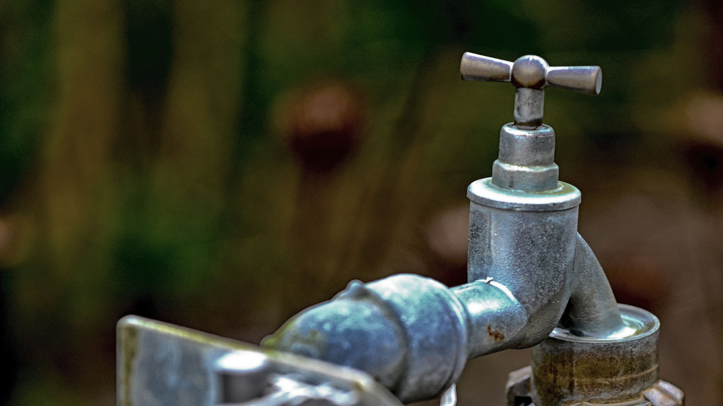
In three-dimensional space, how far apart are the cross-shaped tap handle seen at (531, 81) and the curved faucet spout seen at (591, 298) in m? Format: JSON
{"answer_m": 0.091}

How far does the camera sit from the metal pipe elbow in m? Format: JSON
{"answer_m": 0.509}

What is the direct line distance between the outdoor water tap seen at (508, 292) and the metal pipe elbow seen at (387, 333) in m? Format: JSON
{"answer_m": 0.094}

